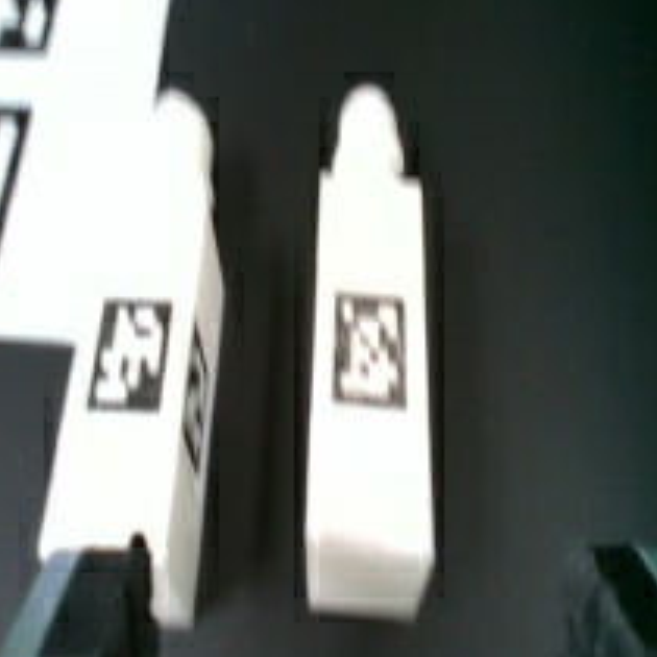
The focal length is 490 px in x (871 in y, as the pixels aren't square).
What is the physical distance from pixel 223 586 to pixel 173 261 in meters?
0.054

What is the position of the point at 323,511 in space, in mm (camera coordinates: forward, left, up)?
(116, 1, -24)

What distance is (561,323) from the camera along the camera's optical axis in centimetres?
16.8

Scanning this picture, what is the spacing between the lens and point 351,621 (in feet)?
0.461

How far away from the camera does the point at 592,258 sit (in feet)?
0.576

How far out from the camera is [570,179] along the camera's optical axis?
0.185m

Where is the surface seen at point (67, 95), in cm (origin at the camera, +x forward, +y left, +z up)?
(19.3, 10.2, 5.1)

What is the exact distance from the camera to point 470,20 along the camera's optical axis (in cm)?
20.6

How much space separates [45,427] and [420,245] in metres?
0.120

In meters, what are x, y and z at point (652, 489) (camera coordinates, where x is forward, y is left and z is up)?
(0.153, -0.099, -0.028)

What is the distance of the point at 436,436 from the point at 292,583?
51 mm

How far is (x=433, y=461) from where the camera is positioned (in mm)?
154

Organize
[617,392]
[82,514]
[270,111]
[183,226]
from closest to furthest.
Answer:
1. [82,514]
2. [183,226]
3. [617,392]
4. [270,111]

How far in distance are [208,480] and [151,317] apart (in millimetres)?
35

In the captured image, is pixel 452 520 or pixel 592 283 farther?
pixel 592 283

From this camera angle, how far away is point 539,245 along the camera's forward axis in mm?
177

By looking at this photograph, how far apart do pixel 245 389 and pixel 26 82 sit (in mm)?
118

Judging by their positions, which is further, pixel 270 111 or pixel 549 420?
pixel 270 111

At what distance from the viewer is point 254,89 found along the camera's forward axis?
194mm

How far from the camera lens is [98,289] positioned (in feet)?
0.442

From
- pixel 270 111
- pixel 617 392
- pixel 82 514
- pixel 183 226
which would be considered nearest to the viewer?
pixel 82 514

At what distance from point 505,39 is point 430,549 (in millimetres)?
139

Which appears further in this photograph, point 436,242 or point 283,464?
point 436,242
